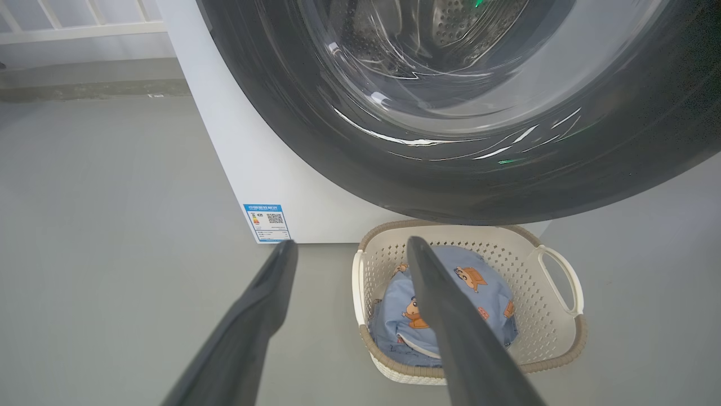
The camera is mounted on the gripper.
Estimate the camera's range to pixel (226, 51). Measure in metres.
The distance from the camera to pixel (226, 51) comes out to 0.275 m.
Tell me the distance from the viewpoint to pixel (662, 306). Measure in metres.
The distance from the camera to pixel (662, 306) comes out to 0.471 m.
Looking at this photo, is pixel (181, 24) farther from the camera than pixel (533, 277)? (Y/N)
N
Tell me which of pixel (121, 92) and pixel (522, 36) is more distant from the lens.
Between pixel (121, 92) and pixel (522, 36), the more distant from the lens is pixel (121, 92).
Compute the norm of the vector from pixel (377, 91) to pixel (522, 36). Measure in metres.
distance from pixel (377, 91) to pixel (522, 36) is roughly 0.176 m
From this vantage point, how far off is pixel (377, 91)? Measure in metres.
Pixel (377, 91) is at a depth of 0.350 m.
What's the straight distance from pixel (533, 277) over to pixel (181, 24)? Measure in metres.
The segment joining pixel (533, 277) and pixel (181, 24) has a length of 0.547 m.
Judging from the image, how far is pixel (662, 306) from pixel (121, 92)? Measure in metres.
The estimated distance from pixel (121, 92) to pixel (662, 306) is 1.516 m.
